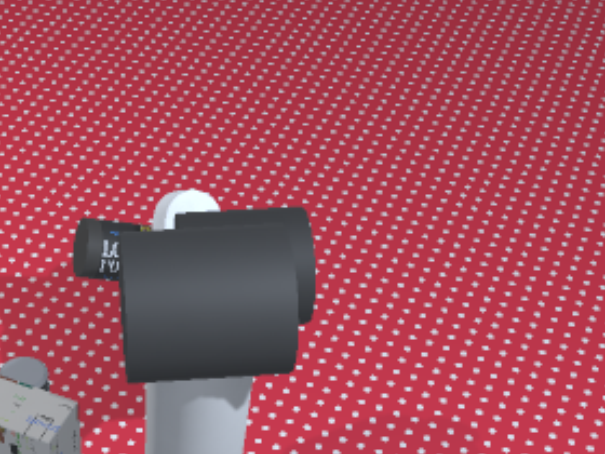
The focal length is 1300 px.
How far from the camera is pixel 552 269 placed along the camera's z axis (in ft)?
5.671

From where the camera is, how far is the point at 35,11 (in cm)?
214.1

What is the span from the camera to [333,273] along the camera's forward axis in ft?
5.547

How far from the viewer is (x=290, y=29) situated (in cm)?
214.7

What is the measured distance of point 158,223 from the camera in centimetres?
128.0
